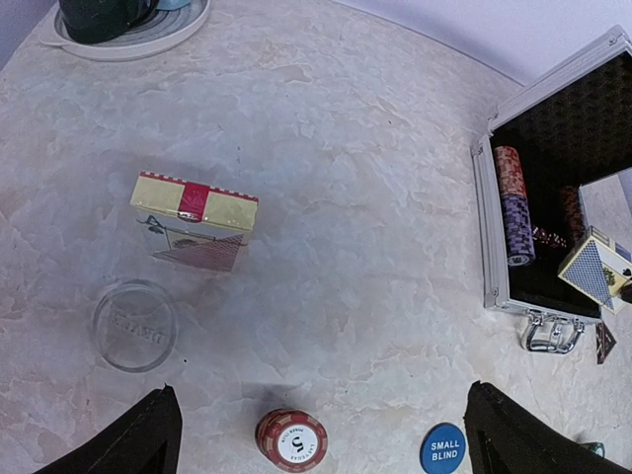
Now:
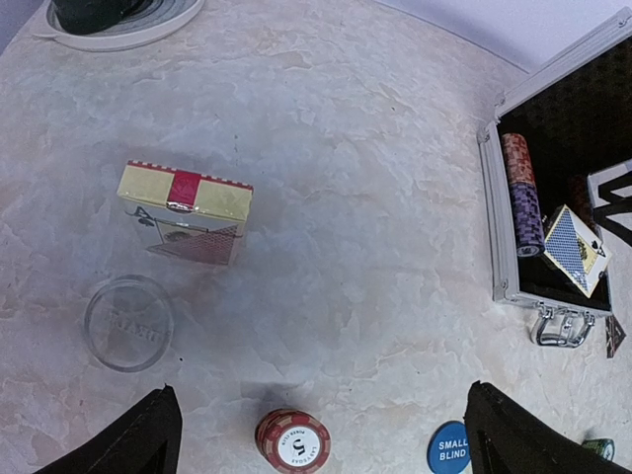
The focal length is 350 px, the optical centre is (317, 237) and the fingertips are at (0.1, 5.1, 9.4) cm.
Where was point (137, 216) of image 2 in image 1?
[148, 224]
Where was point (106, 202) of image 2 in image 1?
[113, 209]
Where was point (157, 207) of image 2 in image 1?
[168, 217]
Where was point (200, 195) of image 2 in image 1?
[209, 206]
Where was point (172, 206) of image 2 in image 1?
[183, 216]
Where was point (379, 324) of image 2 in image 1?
[374, 329]
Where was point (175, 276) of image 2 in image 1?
[180, 281]
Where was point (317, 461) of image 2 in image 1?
[315, 458]
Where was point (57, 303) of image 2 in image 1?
[66, 306]
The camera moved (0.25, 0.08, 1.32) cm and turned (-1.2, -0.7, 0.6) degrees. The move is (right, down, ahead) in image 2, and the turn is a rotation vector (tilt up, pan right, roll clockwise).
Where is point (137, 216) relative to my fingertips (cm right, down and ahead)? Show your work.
In image 1: (148, 224)
Lens distortion: too large to triangulate
Depth ≈ 16.6 cm
Right of the camera ≈ -9.4 cm
Down from the camera ≈ -1.1 cm
Offset = (right, down, depth) − fingertips = (-9.4, -1.1, 16.6) − (0.1, 5.1, 9.4) = (-9.5, -6.2, 7.2) cm
Between the fingers? no
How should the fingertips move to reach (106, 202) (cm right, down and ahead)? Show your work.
In image 1: (113, 209)
Lens distortion: too large to triangulate
Depth ≈ 22.6 cm
Right of the camera ≈ -15.6 cm
Down from the camera ≈ -2.6 cm
Offset = (right, down, depth) − fingertips = (-15.6, -2.6, 22.6) − (0.1, 5.1, 9.4) = (-15.7, -7.7, 13.2) cm
Between the fingers? no
